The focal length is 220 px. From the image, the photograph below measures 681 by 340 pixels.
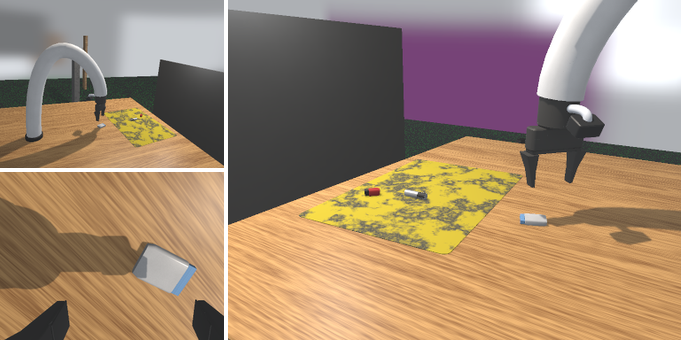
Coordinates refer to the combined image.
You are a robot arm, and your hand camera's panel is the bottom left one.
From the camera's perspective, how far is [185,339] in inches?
8.35

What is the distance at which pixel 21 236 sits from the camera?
19.2 cm

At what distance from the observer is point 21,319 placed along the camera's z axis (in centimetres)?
22.0

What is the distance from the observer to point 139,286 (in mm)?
198

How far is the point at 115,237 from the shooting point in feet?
0.61

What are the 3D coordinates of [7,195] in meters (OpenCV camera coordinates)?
(-0.082, -0.046, 0.183)

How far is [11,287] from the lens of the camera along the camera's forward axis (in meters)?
0.21

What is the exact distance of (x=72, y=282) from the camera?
202 millimetres

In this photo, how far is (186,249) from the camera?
0.18 meters

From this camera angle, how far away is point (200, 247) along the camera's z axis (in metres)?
0.18
